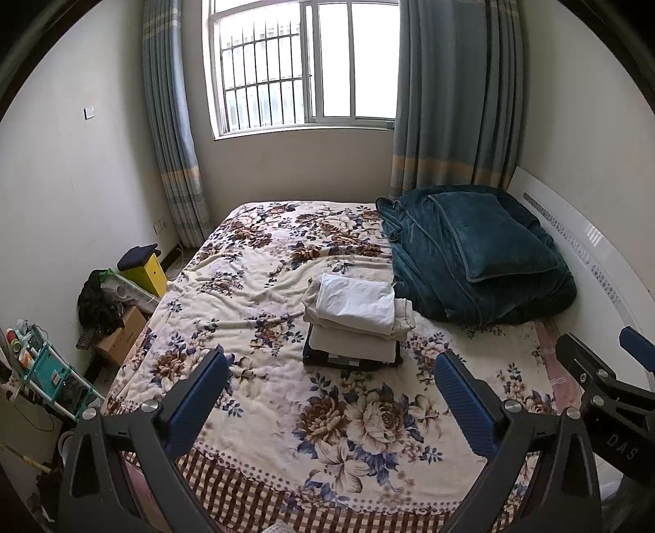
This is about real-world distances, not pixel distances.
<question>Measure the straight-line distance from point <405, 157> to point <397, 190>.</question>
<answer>0.24 metres</answer>
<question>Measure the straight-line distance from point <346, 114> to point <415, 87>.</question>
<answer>0.56 metres</answer>
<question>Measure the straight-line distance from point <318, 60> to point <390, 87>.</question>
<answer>0.53 metres</answer>
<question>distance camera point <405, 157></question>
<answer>1.40 metres</answer>
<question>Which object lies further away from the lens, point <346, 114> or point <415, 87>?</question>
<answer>Point <346, 114></answer>
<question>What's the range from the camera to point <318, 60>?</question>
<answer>1.22 metres</answer>
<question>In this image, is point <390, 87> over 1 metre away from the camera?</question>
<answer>Yes</answer>
